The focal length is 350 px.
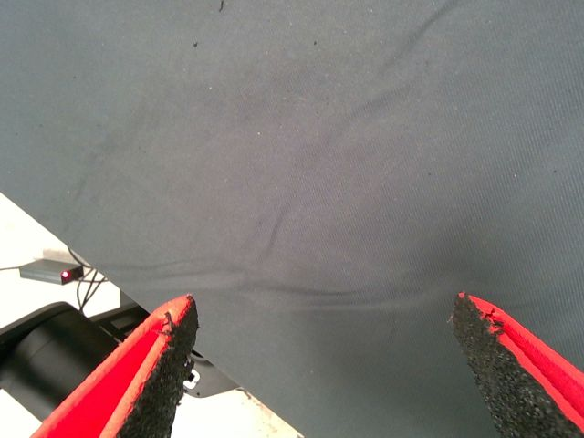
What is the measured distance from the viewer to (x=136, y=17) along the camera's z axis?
0.598ft

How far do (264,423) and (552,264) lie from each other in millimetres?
1429

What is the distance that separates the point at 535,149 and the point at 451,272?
2.52 inches

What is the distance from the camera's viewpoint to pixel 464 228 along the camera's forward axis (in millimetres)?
161

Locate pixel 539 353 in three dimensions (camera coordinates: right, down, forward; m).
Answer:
(0.049, 0.026, 0.070)

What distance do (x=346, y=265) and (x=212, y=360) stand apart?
104 mm

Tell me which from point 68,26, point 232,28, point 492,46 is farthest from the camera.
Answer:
point 68,26

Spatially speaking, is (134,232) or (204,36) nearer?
(204,36)

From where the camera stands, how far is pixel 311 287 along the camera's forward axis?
0.614ft

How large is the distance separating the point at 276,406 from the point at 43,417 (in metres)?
0.392

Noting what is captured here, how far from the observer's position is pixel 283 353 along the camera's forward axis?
0.654 ft

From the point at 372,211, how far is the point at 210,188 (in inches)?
3.43

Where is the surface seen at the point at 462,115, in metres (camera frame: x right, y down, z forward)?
(0.073, -0.048, 0.152)

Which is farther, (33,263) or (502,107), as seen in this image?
(33,263)

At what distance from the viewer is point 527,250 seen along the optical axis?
15.6cm

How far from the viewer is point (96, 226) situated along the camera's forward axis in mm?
217

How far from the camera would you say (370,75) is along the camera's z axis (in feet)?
0.521

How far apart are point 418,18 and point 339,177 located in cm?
7.6

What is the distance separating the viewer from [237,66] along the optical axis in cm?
17.4

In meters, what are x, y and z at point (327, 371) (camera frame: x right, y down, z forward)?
(0.018, 0.081, 0.194)

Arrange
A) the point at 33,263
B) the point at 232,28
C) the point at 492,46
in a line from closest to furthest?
the point at 492,46 → the point at 232,28 → the point at 33,263

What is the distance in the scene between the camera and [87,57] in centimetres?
19.5
